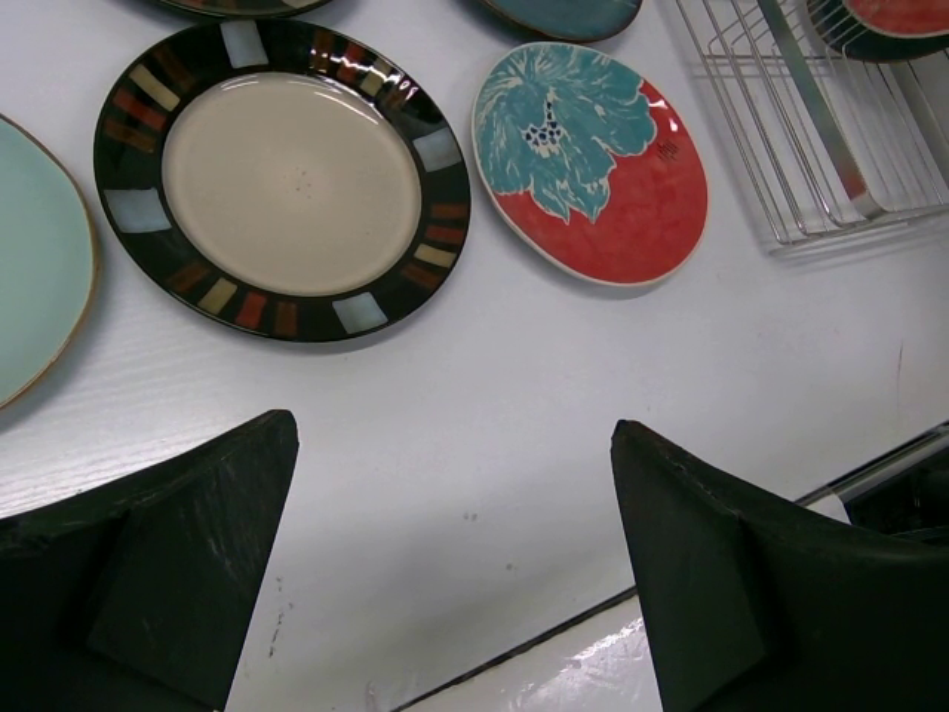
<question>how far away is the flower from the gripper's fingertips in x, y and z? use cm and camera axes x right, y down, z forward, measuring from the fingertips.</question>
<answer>[7.6, -22.1, 32.2]</answer>
